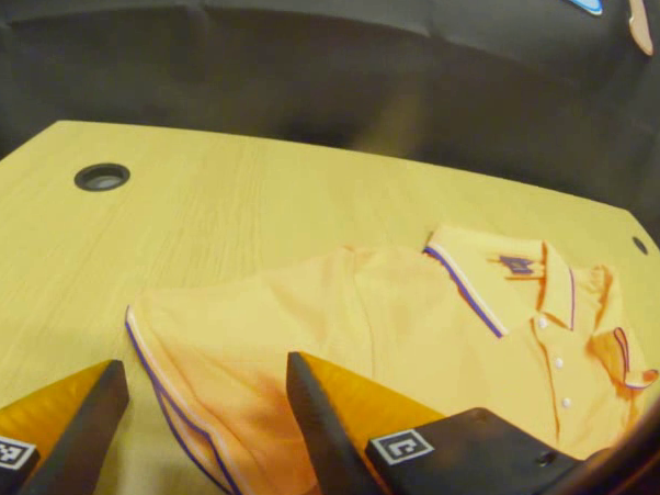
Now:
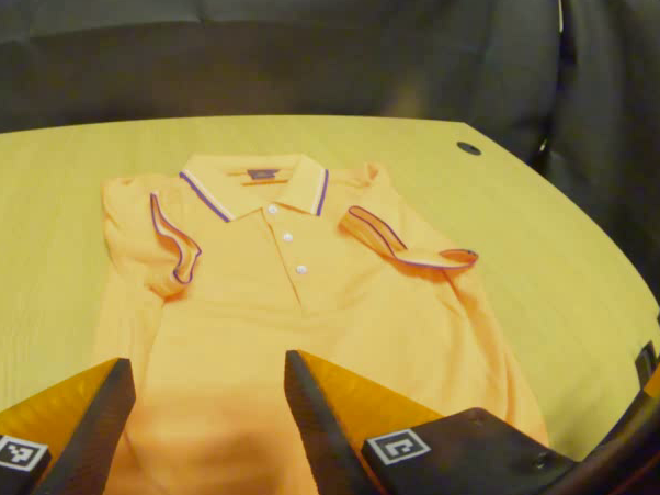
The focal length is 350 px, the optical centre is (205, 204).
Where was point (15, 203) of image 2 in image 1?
[175, 254]
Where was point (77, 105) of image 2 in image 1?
[253, 111]
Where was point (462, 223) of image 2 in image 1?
out of view
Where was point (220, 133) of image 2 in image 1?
[449, 189]
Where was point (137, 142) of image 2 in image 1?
[352, 182]
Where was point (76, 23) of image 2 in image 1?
[273, 2]
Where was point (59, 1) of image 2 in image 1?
out of view
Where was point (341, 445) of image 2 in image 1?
on the gripper
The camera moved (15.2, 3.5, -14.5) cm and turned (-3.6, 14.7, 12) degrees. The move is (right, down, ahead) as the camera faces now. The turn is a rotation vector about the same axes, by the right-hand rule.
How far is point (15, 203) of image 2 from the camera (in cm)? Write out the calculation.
In image 1: (175, 254)
Lens distortion: too large to triangulate
Depth ≈ 37.5 cm
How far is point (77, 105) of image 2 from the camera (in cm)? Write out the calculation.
In image 1: (253, 111)
Lens distortion: too large to triangulate
Depth ≈ 60.3 cm
